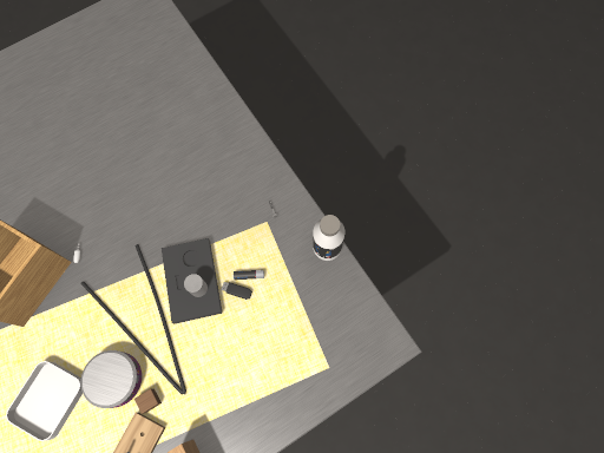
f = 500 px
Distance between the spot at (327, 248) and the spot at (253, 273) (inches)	5.4in
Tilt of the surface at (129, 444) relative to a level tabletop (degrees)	0°
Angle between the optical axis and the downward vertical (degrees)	18°
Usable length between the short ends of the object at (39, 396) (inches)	3.8in
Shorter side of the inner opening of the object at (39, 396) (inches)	3.1in
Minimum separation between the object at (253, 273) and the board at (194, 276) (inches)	1.1in
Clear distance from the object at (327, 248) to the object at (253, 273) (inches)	3.6in
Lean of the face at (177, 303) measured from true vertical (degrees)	90°
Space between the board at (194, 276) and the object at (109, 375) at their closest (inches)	3.1in
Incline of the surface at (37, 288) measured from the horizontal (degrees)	90°
